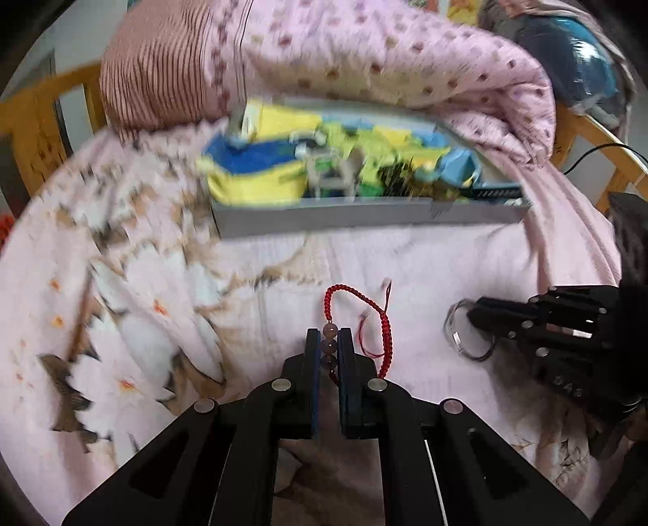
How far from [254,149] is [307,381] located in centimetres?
27.6

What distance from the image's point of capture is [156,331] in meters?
0.11

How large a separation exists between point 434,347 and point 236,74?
391mm

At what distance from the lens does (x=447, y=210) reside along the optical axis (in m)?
0.19

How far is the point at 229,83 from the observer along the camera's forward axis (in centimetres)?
25.8

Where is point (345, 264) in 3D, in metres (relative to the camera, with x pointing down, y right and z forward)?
(-0.006, 0.014, 0.173)

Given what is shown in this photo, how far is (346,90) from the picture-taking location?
30.4 cm

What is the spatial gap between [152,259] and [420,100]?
1.431ft

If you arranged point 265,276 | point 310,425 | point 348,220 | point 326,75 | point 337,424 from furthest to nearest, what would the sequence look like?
point 326,75, point 348,220, point 265,276, point 337,424, point 310,425

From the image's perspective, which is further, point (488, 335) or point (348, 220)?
point (348, 220)

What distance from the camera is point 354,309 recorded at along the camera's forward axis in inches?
5.88

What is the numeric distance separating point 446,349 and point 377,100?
1.221ft

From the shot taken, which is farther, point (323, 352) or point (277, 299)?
point (277, 299)

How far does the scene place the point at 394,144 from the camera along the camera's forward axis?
0.32 metres

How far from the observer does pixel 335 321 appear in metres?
0.14

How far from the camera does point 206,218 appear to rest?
18.6cm

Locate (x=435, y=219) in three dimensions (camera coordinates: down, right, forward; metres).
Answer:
(-0.047, 0.098, 0.203)
